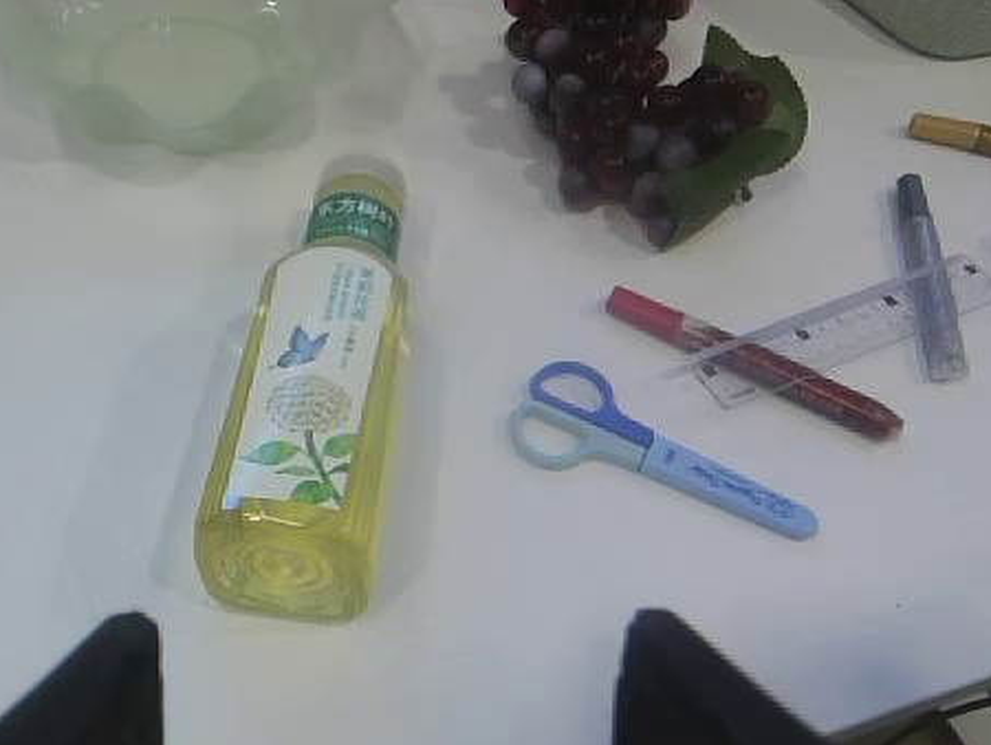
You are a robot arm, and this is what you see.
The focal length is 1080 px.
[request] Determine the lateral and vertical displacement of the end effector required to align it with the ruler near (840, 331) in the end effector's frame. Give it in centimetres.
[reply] right 19.9 cm, down 6.9 cm
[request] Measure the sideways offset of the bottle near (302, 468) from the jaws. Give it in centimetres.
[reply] left 2.5 cm
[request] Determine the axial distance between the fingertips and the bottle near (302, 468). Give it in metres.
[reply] 0.217 m
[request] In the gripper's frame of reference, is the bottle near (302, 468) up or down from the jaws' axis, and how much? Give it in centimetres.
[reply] down 7.3 cm
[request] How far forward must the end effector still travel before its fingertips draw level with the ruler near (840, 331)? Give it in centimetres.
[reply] 35.1 cm
